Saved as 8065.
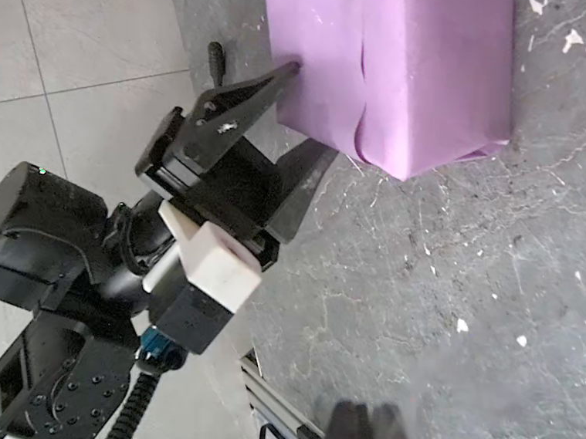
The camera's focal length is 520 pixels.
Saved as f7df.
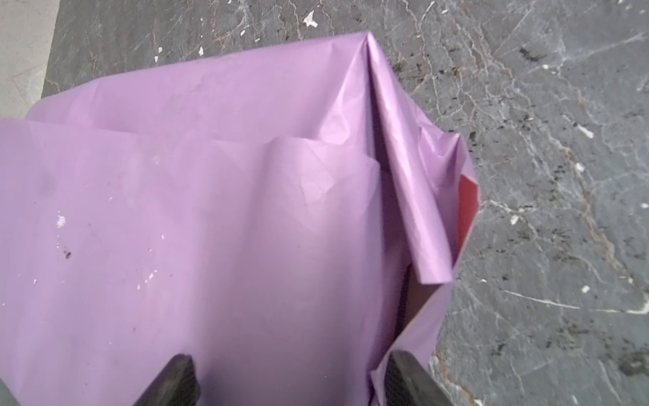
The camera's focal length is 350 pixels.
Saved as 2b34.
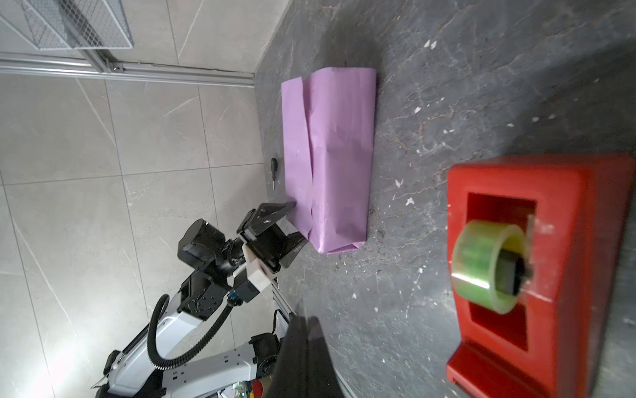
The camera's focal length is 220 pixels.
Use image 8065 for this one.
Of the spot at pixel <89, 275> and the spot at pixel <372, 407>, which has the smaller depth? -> The spot at pixel <89, 275>
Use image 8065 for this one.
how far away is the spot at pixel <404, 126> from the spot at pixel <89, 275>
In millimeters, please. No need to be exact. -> 218 millimeters
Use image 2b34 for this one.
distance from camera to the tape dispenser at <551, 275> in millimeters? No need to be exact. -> 105 millimeters
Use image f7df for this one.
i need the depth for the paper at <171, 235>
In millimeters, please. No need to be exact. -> 107 millimeters
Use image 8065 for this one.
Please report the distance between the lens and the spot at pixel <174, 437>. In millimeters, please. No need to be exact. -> 871 millimeters
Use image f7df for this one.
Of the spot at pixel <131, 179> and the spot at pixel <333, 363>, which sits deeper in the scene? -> The spot at pixel <131, 179>
